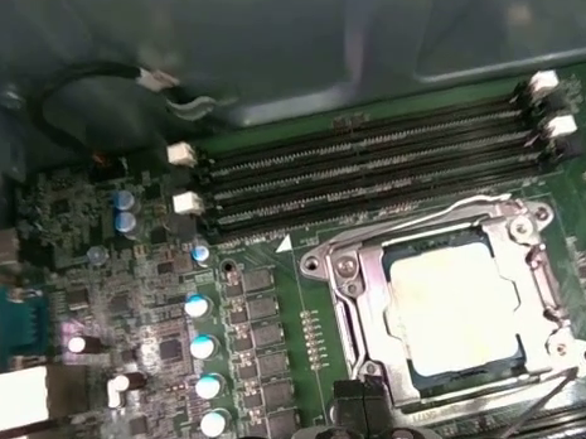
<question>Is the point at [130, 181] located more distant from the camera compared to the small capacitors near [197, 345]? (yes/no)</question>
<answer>Yes</answer>
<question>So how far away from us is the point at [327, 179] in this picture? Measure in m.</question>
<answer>0.201 m</answer>
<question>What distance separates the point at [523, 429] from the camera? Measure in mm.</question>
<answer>171 mm</answer>
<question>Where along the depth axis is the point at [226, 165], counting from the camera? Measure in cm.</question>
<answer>20.5 cm</answer>
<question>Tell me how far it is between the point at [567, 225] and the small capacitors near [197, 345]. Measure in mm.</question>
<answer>150 mm</answer>
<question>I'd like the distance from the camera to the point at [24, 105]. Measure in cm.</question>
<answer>16.6 cm</answer>
